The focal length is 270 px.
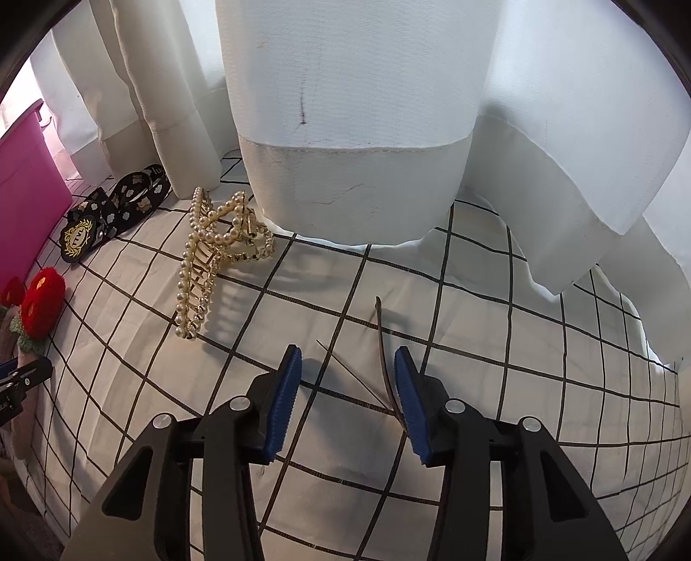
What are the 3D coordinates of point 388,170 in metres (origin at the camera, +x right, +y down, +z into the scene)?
(0.018, -0.055, 0.107)

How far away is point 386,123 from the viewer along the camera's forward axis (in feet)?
0.285

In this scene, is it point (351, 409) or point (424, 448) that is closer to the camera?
point (424, 448)

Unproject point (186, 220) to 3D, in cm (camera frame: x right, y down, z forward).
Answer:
(-12.2, -5.7, 17.0)

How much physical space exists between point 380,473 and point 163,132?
9.51 inches

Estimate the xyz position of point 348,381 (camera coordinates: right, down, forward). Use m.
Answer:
(0.001, 0.041, 0.122)

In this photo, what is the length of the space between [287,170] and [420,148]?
2.37 inches

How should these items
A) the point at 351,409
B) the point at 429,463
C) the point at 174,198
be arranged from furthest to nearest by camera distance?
the point at 174,198, the point at 351,409, the point at 429,463

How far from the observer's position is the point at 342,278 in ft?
0.488

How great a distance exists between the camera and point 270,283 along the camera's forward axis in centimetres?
14.8

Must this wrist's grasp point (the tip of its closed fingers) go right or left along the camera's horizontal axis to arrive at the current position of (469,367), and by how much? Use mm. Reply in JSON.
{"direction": "right", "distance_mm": 63}

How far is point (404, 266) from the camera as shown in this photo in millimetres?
153

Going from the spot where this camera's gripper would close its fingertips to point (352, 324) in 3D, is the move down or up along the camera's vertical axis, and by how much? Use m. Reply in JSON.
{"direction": "up", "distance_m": 0.021}

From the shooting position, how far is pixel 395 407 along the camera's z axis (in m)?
0.116

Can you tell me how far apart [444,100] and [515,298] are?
12.1cm

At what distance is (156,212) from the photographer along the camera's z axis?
0.591ft

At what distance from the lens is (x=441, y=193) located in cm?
13.1

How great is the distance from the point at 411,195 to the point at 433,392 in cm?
9.1

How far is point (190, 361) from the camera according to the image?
0.124 m

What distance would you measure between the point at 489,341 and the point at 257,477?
138 millimetres

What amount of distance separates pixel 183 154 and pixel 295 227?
0.110 m

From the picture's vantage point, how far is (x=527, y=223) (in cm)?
14.4

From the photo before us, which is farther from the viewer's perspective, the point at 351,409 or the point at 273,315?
the point at 273,315

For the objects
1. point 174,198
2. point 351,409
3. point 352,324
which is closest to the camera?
point 351,409

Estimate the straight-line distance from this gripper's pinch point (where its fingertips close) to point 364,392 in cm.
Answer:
1.5

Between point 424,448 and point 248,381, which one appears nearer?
point 424,448

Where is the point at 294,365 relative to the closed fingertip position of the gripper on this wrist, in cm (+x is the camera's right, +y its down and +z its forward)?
(-2.2, -0.8, -2.5)
